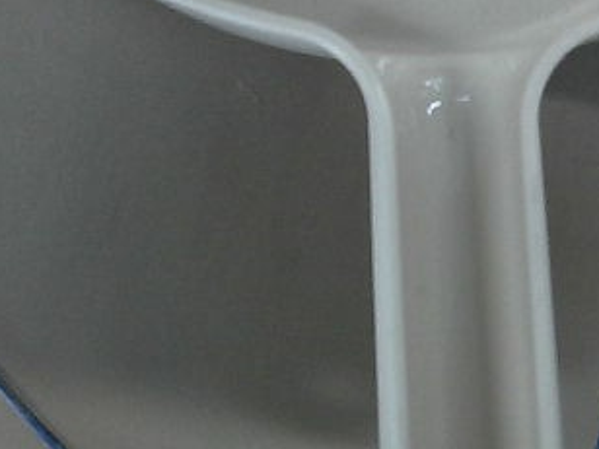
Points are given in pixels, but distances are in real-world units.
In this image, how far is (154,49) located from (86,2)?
2.2 cm

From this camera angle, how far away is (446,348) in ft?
0.499

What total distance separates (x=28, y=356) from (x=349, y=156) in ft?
0.353

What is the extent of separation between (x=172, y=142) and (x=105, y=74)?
26 mm

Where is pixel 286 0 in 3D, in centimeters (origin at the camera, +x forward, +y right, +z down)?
(21.8, -0.3, -5.4)

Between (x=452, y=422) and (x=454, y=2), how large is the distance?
111 mm

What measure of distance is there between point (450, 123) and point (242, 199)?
106mm

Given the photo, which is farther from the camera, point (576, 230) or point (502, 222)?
point (576, 230)

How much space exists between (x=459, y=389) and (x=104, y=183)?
142 mm

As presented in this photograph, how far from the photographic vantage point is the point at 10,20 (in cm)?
25.9

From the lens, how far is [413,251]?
0.155m

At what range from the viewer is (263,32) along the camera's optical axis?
0.168 metres

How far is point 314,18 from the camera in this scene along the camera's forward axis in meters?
0.218

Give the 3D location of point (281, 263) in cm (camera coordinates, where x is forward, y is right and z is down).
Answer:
(25.6, -0.5, 1.1)

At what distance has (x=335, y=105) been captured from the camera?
251 millimetres

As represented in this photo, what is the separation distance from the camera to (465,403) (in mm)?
149

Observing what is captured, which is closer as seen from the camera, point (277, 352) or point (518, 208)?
point (518, 208)

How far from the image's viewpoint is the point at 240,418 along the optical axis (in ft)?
0.854

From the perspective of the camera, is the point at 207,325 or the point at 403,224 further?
the point at 207,325

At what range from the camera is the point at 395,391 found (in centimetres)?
14.6

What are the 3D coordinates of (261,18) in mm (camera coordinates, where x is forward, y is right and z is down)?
(165, -7, -37)
